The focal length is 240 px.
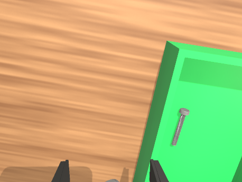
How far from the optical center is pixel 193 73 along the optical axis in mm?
188

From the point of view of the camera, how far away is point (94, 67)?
186 millimetres

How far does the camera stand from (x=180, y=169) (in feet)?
0.716

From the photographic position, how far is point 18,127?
201 mm

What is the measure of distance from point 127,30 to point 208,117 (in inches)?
3.83

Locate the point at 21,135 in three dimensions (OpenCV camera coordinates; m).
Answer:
(-0.086, 0.038, 0.203)

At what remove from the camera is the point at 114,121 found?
0.666ft

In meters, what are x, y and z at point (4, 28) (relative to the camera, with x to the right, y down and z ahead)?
(-0.086, -0.046, 0.173)

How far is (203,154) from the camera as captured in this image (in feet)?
0.703

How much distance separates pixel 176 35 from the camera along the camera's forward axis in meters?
0.181

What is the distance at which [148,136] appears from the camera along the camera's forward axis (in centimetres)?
19.3

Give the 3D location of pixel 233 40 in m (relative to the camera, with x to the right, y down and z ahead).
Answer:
(0.084, -0.037, 0.184)

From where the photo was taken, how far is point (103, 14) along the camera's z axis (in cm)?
17.3
